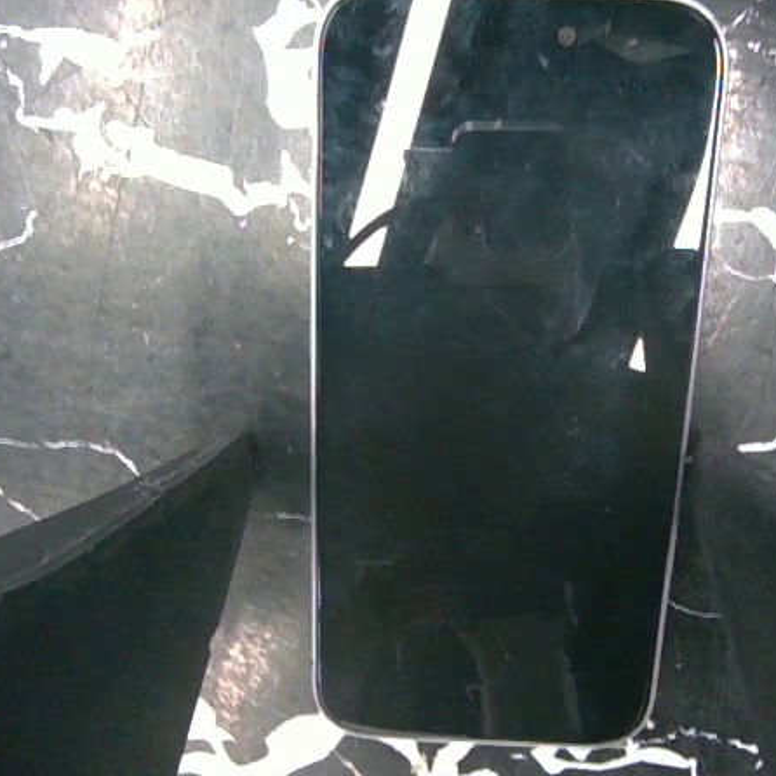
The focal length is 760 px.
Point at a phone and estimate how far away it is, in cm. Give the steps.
Location: (522, 98)
Edges: (311, 357), (691, 370)
Size in the image = √((691 − 311)² + (370 − 357)²) = 380 px
Actual size ≈ 7.4 cm
Depth = focal length × actual size ÷ size in the image = 760 × 7.4 ÷ 380 = 14.8 cm
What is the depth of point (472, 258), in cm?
14.3
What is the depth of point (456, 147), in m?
0.139
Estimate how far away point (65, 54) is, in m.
0.136
